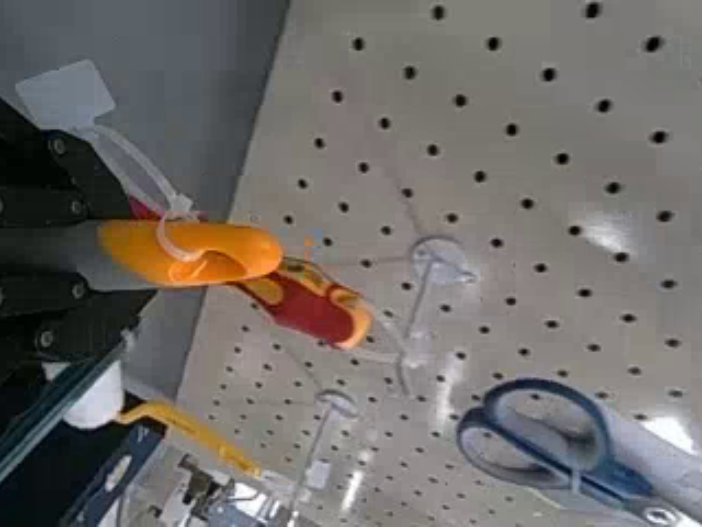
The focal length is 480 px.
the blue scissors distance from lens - 0.36 m
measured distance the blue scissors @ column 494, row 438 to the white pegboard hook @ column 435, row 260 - 0.16 m
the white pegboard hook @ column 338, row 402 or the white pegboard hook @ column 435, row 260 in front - the white pegboard hook @ column 435, row 260
